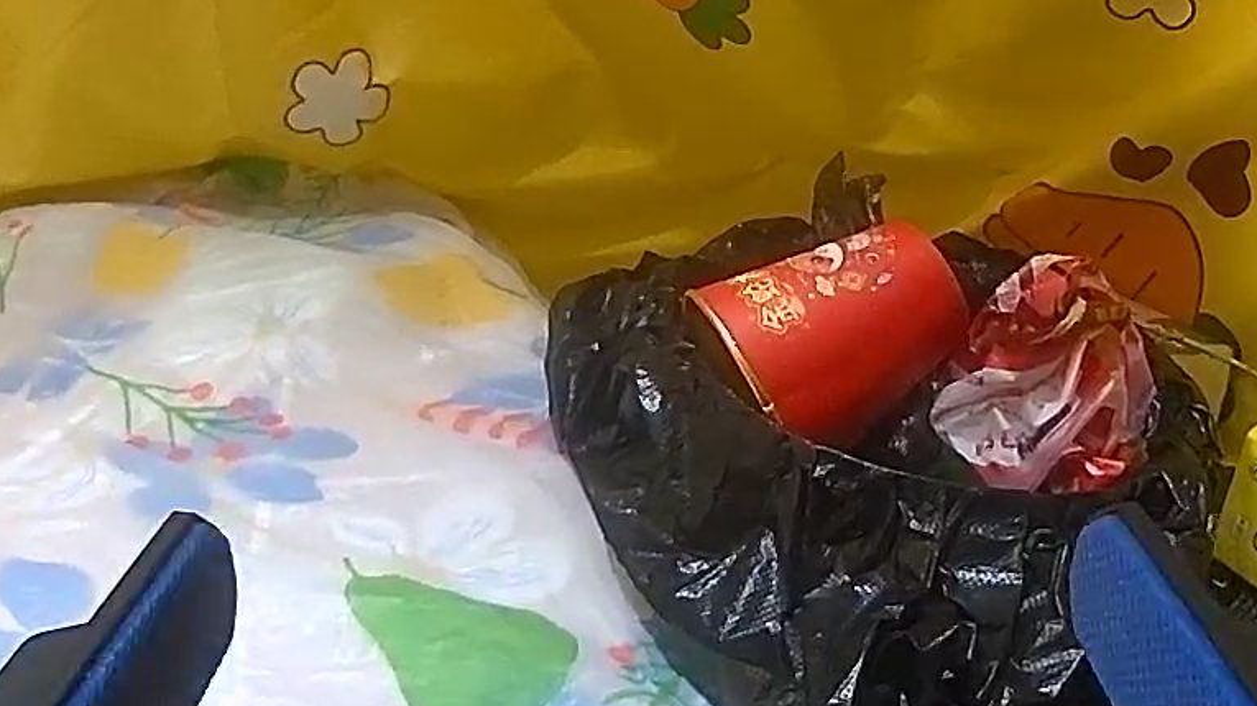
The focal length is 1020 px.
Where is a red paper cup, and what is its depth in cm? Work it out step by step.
Location: (833, 332)
Edges: (802, 255), (896, 401)
Apparent size = √((896 − 802)² + (401 − 255)²) = 174 px
Physical size ≈ 6.1 cm
Depth = focal length × physical size ÷ apparent size = 1020 × 6.1 ÷ 174 = 35.8 cm
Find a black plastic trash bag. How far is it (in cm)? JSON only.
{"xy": [870, 613], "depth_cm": 27.8}
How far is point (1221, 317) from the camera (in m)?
0.502
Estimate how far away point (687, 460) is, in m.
0.342
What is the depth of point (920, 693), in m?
0.264
